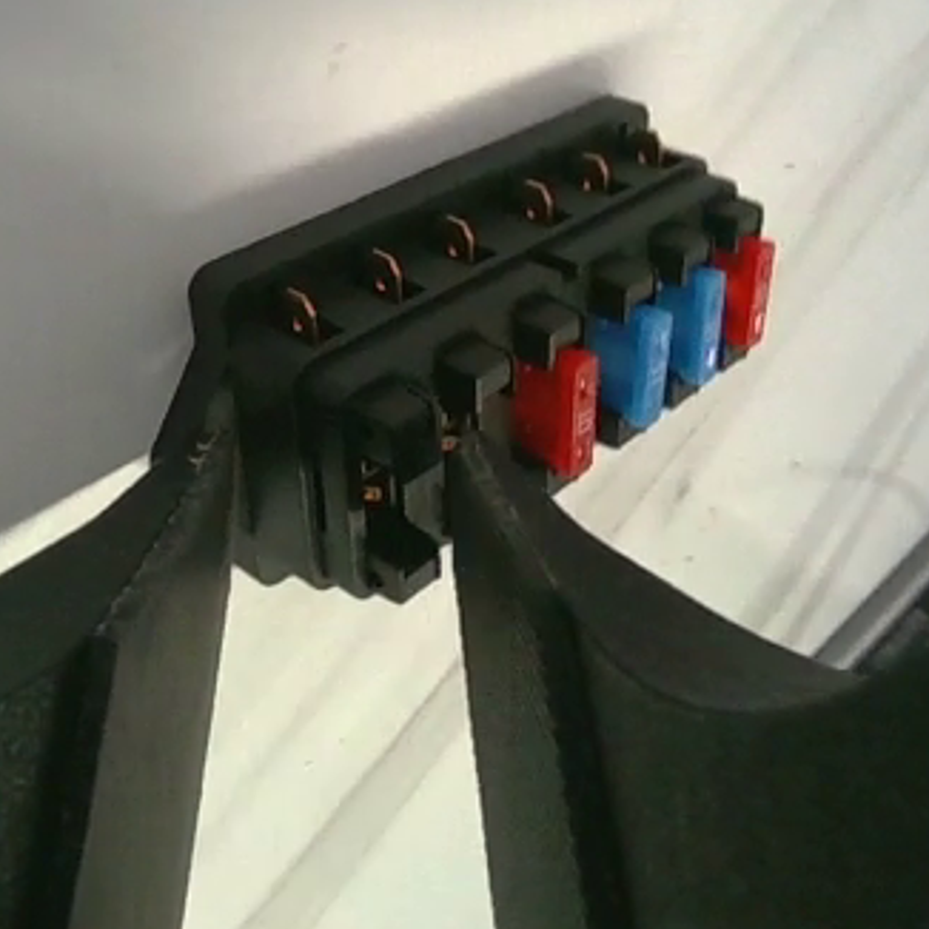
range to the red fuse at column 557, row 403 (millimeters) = 161
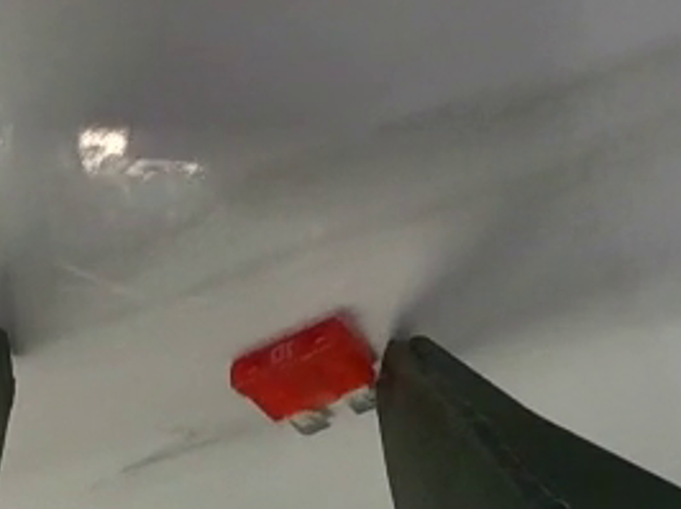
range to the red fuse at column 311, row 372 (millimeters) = 149
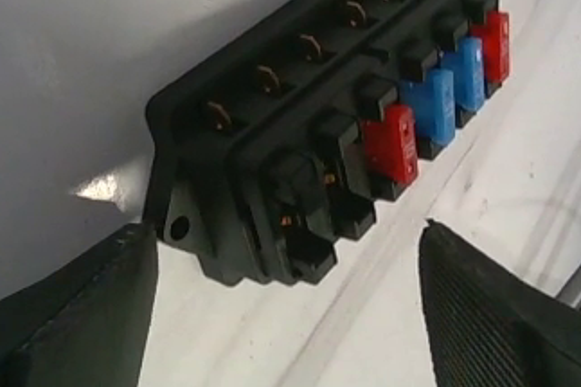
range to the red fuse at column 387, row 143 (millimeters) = 156
